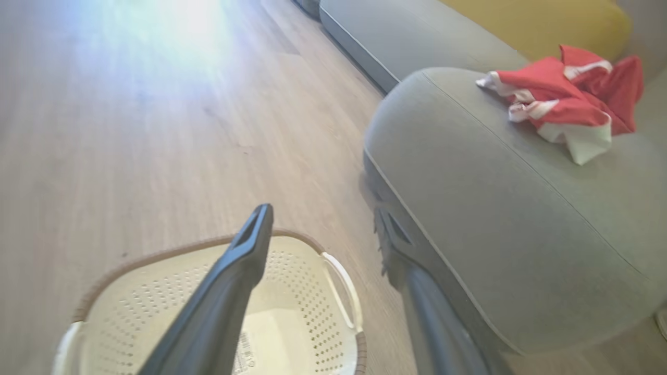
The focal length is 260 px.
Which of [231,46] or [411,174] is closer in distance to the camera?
[411,174]

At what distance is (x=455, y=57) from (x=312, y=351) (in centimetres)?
97.0

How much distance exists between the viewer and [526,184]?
374 millimetres

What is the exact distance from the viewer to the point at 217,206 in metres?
0.554

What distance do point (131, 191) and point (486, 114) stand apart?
2.288 feet

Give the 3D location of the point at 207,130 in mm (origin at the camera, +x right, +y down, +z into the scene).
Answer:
(-339, -134, 700)

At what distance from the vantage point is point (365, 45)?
122.7 centimetres

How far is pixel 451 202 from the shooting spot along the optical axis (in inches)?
18.46

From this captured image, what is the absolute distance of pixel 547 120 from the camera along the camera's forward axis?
35.7 centimetres

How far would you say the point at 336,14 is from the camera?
1395mm

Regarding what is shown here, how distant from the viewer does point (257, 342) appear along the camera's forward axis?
1.310ft

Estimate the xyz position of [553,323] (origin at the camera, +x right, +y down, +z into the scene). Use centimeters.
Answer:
(32.4, 21.1, 35.3)

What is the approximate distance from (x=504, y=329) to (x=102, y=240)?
2.322 feet

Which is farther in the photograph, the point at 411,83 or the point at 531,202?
the point at 411,83

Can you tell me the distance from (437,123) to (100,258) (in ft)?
2.113

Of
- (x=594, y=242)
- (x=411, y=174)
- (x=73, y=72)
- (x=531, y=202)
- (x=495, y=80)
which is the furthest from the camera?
(x=73, y=72)

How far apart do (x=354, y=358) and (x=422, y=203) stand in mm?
318

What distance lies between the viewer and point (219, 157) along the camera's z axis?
64.8cm

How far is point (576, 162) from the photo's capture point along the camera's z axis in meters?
0.366

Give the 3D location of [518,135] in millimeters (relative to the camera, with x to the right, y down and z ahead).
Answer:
(302, -70, 402)

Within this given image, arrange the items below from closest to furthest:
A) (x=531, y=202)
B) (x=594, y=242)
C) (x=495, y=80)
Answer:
1. (x=594, y=242)
2. (x=531, y=202)
3. (x=495, y=80)

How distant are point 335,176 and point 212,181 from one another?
32.3 cm

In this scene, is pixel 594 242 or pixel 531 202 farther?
pixel 531 202
